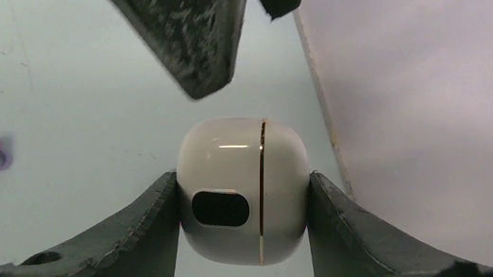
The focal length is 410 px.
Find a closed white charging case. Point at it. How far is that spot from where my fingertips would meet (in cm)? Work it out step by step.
Where the fingertips would meet: pixel (244, 181), depth ≈ 14.9 cm
Closed white charging case: pixel (245, 217), depth ≈ 13.1 cm
Ahead = object depth − fingertip depth = 13.1 − 14.9 = -1.8 cm
Right of the fingertips ≈ 0.0 cm
Down from the fingertips ≈ 1.0 cm
Distance = √(ahead² + right² + down²) = √((-1.8)² + 0.0² + 1.0²) = 2.1 cm
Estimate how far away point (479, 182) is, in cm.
48.3
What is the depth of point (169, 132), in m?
0.462
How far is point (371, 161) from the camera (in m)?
0.597
